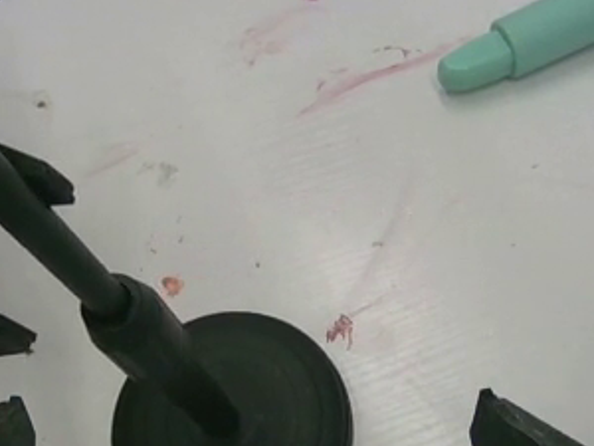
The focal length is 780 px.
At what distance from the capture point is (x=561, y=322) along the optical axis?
0.35m

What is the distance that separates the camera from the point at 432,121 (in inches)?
16.87

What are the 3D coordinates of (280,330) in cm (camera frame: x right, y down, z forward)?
(-0.8, 5.1, 36.7)

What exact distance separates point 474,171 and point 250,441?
0.590 feet

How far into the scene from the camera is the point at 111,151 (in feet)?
1.51

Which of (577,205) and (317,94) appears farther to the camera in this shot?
(317,94)

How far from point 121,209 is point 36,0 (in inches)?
7.82

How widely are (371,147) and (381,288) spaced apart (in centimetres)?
8.6

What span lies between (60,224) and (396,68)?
0.29 m

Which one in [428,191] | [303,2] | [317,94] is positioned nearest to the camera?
[428,191]

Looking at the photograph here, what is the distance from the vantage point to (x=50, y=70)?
0.51 metres

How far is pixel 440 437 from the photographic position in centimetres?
33.4

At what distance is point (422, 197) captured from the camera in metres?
0.40

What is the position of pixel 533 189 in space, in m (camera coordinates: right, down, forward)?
(0.118, -0.016, 0.395)

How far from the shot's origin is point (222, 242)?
0.41 metres

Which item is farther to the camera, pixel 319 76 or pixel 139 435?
pixel 319 76

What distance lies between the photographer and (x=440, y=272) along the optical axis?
0.38 meters

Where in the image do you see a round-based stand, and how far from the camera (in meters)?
(234, 431), 0.338 meters
